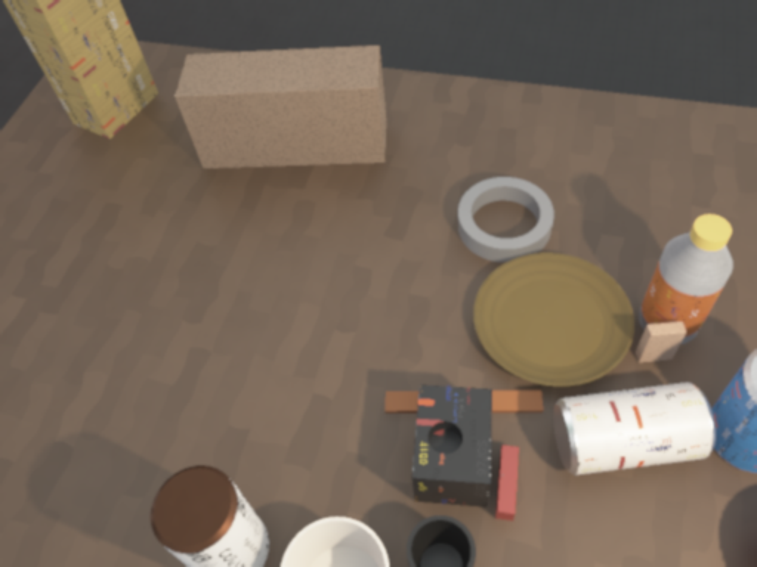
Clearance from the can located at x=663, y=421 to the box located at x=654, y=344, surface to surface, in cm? 4.4
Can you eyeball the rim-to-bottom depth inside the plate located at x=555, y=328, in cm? 1.2
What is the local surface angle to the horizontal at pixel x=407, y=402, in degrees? 1
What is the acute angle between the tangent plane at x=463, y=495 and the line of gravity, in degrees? 0
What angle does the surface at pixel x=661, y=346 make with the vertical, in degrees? 0
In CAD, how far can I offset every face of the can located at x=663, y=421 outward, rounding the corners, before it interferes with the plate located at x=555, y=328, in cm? 2.5
